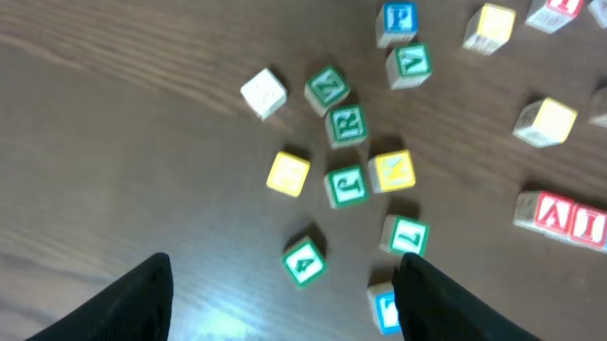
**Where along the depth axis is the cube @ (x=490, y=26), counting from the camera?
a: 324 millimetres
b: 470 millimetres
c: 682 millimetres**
a

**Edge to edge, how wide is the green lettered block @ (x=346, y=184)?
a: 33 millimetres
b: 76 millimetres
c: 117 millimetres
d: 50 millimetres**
a

